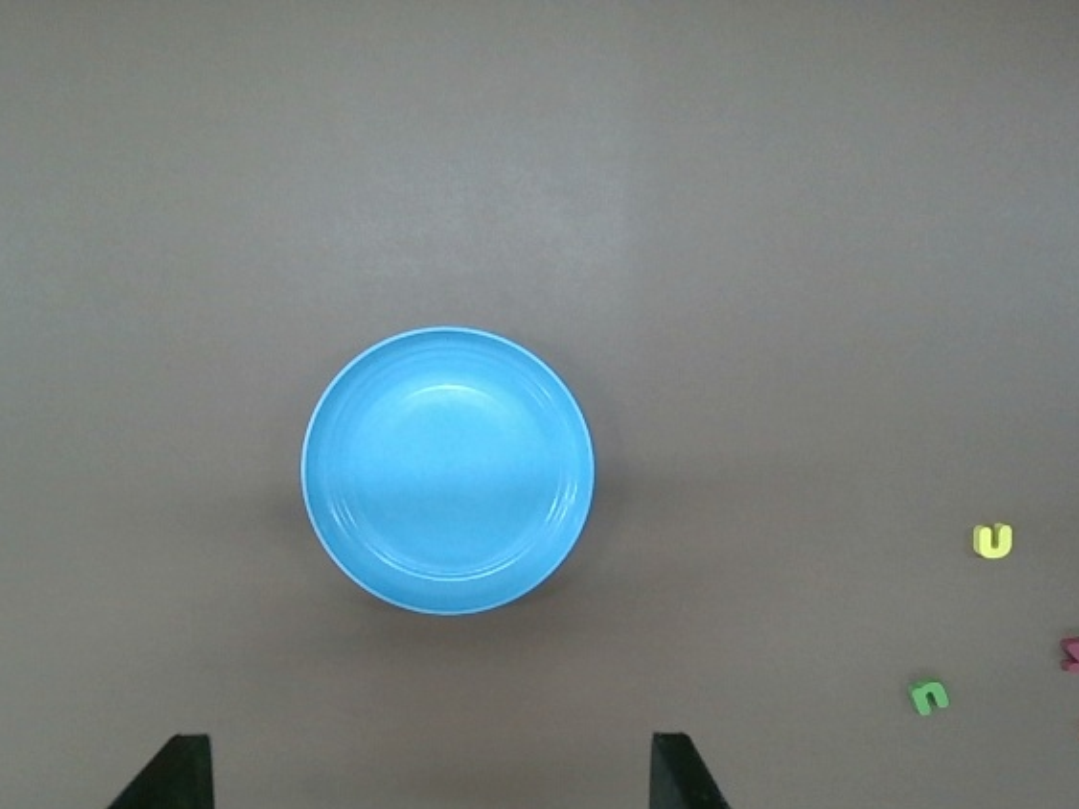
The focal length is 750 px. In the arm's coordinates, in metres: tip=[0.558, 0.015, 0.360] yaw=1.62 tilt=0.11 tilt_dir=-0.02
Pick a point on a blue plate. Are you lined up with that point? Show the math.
Blue plate: at (449, 472)
Spot straight below the gripper: (470, 456)
Offset right in the image ~ -0.016 m
Offset up in the image ~ -0.011 m
Image right, in the arm's axes = (cos(yaw), sin(yaw)) = (cos(1.62), sin(1.62)) = (-0.049, 0.999)
Image up, in the arm's axes = (-sin(yaw), cos(yaw)) = (-0.999, -0.049)
Move = offset right * image right + offset up * image up = -0.016 * (-0.049, 0.999) + (-0.011) * (-0.999, -0.049) = (0.012, -0.015) m
Goal = tip + move = (0.558, 0.015) + (0.012, -0.015) = (0.570, 0.000) m
Length of the move = sqrt(0.012**2 + (-0.015)**2) = 0.019 m
Lined up (within 0.02 m)? 0.019 < 0.02, so yes
